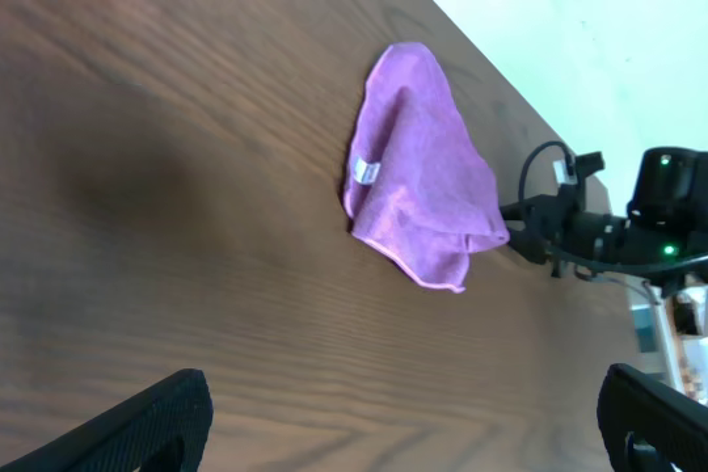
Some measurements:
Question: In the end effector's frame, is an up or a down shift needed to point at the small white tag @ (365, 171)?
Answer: Go down.

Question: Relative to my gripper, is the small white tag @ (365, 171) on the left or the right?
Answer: left

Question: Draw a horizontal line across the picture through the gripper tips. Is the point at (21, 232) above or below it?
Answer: In the picture, the point at (21, 232) is above the gripper tips.

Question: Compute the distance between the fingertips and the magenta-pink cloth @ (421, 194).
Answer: That's about 11.0 inches.

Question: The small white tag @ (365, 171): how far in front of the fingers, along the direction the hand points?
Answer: Roughly 11.1 inches ahead of the tips.

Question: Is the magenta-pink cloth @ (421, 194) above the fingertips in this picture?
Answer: Yes.

